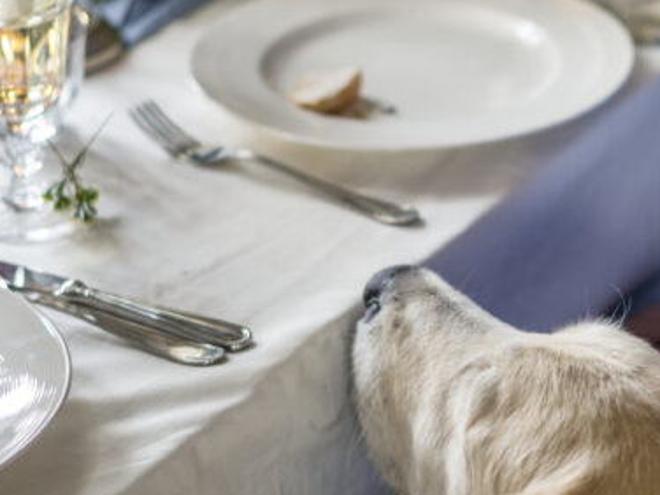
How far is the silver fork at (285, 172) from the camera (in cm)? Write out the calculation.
Edge pixels: (129, 113), (413, 228)
Physical size ~ 26.0 cm
Size in pixels = sqrt((413 - 129)**2 + (228 - 113)**2) = 306 px
Focal length ~ 1610 px
Depth = focal length * physical size / size in pixels = 1610 * 26.0 / 306 = 136.8 cm
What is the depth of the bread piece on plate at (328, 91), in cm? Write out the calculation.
Edge pixels: (292, 95), (364, 95)
Physical size ~ 6.3 cm
Size in pixels = 364 - 292 = 72 px
Depth = focal length * physical size / size in pixels = 1610 * 6.3 / 72 = 140.9 cm
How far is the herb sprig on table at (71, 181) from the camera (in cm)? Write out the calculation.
Edge pixels: (102, 120), (88, 223)
Physical size ~ 8.3 cm
Size in pixels = sqrt((102 - 88)**2 + (223 - 120)**2) = 104 px
Depth = focal length * physical size / size in pixels = 1610 * 8.3 / 104 = 128.5 cm
